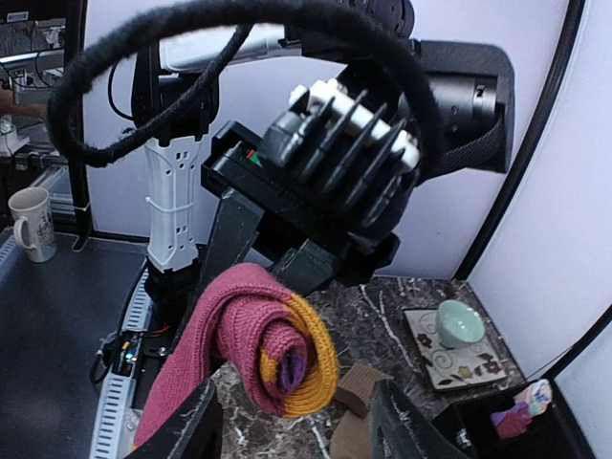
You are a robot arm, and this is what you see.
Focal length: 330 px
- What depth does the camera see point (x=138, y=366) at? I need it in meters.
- about 0.447 m
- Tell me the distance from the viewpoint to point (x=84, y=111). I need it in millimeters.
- about 519 mm
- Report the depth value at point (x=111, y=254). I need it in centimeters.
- about 63.0 cm
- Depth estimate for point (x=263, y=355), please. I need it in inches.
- about 3.6 in
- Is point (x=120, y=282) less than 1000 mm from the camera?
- yes
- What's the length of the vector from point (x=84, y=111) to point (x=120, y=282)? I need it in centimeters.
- about 34.6 cm
